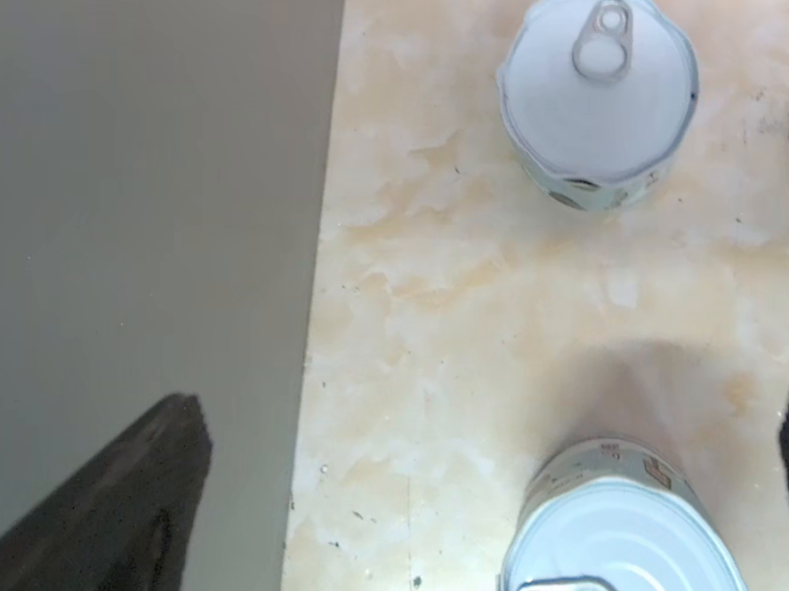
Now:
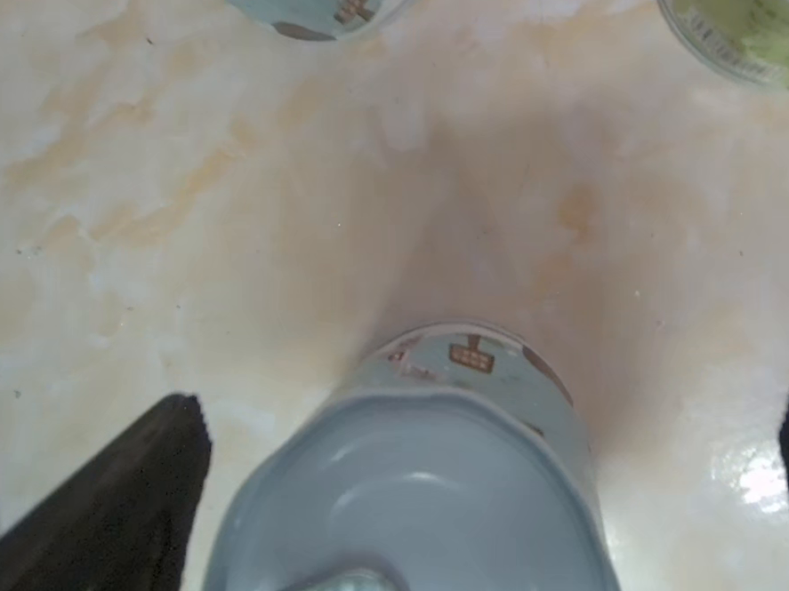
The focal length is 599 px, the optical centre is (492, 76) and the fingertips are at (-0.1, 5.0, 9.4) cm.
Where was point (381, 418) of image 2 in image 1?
[624, 496]
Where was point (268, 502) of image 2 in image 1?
[542, 528]
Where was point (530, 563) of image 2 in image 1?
out of view
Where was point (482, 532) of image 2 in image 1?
[674, 580]
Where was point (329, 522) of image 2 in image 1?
[580, 549]
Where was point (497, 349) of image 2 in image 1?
[670, 474]
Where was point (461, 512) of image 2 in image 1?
[664, 570]
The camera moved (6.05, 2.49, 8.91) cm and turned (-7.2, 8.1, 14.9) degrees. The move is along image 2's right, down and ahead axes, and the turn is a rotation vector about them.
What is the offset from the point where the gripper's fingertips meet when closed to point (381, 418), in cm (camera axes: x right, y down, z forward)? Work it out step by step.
Same point in image 1: (624, 496)
Lens distortion: small
Without the rotation = (624, 496) rotated by (7.2, -8.1, -14.9) degrees = (616, 351)
Shift in x = 616 - 381 = 235 px
Pixels from centre = 616 - 492 = 124 px
Depth = (focal length * move right - pixels from centre * move ahead) / shift = (599 * 6.05 - 124 * 8.91) / 235 = (3623.95 - 1104.84) / 235 = 2519.11 / 235 = 10.7 cm
Right of the camera: about -2.0 cm
Down from the camera: about 5.7 cm
Offset = (right, down, depth) - fingertips = (-2.0, 5.7, 10.7) - (-0.1, 5.0, 9.4) = (-1.9, 0.7, 1.3) cm
Between the fingers? maybe
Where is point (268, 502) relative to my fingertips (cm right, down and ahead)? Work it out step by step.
Same point in image 1: (542, 528)
Lens distortion: small
Without the rotation = (542, 528) rotated by (7.2, -8.1, -14.9) degrees = (552, 401)
Shift in x = 552 - 268 = 284 px
Pixels from centre = 552 - 492 = 60 px
Depth = (focal length * move right - pixels from centre * move ahead) / shift = (599 * 6.05 - 60 * 8.91) / 284 = (3623.95 - 534.6) / 284 = 3089.35 / 284 = 10.9 cm
Right of the camera: about -4.0 cm
Down from the camera: about 7.3 cm
Offset = (right, down, depth) - fingertips = (-4.0, 7.3, 10.9) - (-0.1, 5.0, 9.4) = (-3.9, 2.3, 1.5) cm
Between the fingers? no
